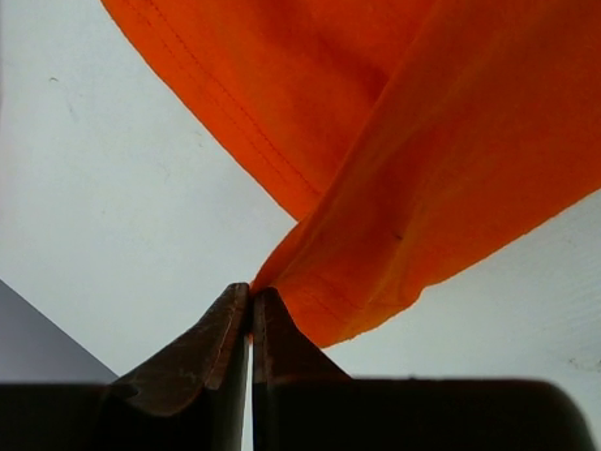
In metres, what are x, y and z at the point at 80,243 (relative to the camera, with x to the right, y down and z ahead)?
(-0.131, 0.010, 0.296)

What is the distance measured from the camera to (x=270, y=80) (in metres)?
0.179

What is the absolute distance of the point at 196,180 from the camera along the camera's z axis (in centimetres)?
23.4

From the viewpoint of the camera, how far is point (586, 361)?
0.213 m

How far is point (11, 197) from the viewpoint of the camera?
11.65 inches

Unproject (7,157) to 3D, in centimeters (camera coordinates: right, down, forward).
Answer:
(-16.4, -3.8, 27.5)

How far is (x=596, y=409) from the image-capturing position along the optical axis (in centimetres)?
22.5

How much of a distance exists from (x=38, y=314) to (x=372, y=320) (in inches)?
10.79

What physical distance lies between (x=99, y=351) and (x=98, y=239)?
117mm

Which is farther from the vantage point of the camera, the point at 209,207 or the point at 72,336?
the point at 72,336

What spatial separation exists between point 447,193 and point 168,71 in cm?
11.7

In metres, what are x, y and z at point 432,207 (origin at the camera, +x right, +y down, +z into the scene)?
(0.046, -0.006, 0.182)

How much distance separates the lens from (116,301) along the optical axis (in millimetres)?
317

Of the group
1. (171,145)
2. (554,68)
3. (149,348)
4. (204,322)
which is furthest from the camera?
(149,348)

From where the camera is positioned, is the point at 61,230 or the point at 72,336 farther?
the point at 72,336

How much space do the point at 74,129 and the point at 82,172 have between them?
2.5cm

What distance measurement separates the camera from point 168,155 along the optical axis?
0.761ft

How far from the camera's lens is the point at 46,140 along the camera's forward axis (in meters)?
0.256

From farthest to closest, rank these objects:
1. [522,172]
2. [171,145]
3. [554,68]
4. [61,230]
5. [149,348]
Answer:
[149,348] → [61,230] → [171,145] → [522,172] → [554,68]

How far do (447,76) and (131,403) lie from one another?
14.4 centimetres

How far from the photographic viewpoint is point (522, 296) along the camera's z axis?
206mm

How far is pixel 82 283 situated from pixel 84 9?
17.9 centimetres
